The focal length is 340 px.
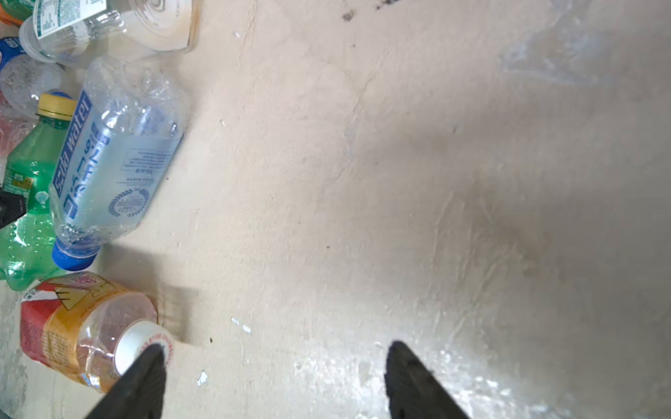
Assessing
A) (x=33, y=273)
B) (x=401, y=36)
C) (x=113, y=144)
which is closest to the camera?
(x=401, y=36)

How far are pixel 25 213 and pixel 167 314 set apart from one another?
0.14 metres

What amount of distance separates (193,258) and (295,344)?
3.49 inches

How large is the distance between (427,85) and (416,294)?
0.272ft

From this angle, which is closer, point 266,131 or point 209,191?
point 266,131

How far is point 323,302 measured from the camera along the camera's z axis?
176 mm

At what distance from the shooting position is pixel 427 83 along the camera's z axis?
152 millimetres

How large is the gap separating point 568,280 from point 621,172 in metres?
0.04

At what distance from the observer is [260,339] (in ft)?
0.64

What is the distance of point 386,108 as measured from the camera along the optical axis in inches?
6.28

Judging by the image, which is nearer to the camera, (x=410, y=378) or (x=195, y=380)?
(x=410, y=378)

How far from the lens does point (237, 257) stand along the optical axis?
20.2 centimetres

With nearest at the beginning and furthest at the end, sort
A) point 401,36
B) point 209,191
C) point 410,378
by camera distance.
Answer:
1. point 410,378
2. point 401,36
3. point 209,191

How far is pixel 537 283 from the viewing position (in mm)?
138

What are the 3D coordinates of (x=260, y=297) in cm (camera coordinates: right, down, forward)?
(-4.4, 4.6, 19.4)

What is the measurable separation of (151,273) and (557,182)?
24.5cm

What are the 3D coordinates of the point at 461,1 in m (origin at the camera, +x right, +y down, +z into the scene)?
(0.051, -0.081, 0.145)

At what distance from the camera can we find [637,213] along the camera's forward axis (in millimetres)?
126

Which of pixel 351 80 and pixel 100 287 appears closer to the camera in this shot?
pixel 351 80

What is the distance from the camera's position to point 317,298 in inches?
7.00

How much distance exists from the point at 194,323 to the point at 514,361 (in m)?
0.17

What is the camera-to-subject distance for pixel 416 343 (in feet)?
0.52

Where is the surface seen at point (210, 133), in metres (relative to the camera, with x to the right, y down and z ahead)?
(-0.083, -0.047, 0.212)
